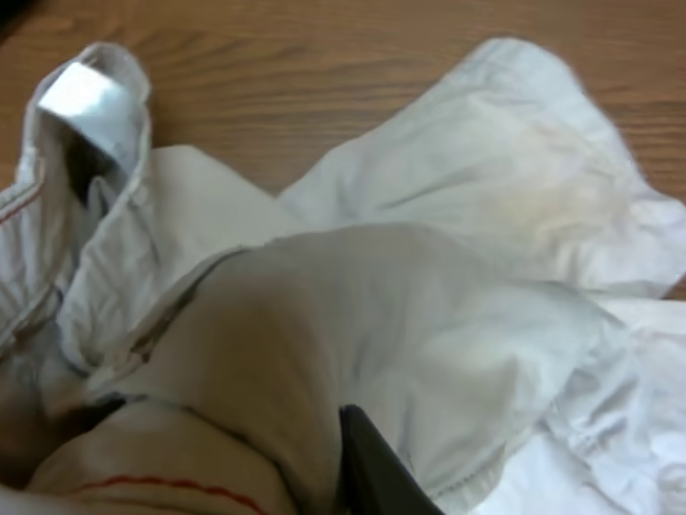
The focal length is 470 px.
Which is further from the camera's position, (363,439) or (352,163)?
(352,163)

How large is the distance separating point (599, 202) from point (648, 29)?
151 mm

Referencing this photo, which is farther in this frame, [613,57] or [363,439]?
[613,57]

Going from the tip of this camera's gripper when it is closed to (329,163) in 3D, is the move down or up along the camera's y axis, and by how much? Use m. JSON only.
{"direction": "up", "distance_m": 0.105}

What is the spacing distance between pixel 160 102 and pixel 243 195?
0.104 metres

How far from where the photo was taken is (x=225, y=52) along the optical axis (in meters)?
0.358

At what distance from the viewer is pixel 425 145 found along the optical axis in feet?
1.185

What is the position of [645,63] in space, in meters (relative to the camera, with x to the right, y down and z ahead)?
(0.238, -0.153, 0.380)

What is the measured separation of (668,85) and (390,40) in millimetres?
221

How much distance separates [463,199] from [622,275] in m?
0.130

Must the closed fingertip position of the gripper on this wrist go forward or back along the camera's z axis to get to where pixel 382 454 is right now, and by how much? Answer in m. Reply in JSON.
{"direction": "back", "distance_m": 0.024}

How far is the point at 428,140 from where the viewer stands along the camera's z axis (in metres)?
0.362

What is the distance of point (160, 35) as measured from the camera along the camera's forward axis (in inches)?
13.99

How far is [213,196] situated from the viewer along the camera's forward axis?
1.076 ft

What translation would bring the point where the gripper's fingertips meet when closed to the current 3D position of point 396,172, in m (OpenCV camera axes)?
(0.048, -0.099, 0.263)

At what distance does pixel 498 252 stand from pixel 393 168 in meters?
0.100

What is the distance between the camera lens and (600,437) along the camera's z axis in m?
0.334

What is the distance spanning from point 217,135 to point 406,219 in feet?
0.517

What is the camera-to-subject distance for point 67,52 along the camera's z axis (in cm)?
34.9

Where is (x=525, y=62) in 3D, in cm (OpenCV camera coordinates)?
(14.1, -15.1, 36.8)

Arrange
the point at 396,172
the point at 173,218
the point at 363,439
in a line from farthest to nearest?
the point at 396,172 → the point at 173,218 → the point at 363,439

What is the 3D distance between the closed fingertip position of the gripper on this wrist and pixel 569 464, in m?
0.303

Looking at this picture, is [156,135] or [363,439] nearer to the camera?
[363,439]

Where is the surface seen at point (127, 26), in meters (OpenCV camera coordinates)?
(-0.170, -0.182, 0.354)

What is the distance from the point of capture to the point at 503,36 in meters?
0.374

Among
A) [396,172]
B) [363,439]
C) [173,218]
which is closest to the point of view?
[363,439]

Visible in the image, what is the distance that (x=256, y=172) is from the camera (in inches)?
13.81
